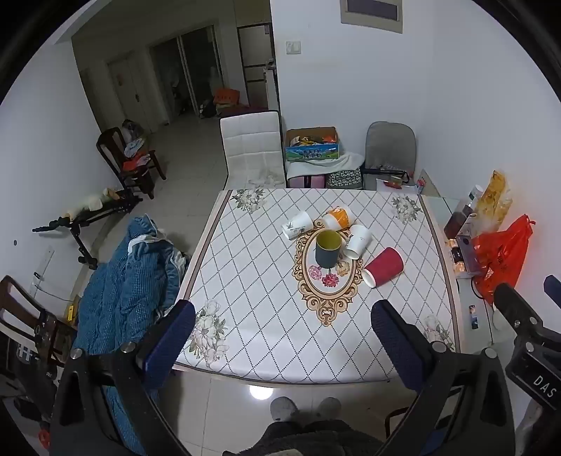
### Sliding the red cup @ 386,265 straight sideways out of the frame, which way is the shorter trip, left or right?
right

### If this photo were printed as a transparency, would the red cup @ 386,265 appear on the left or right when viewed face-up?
right

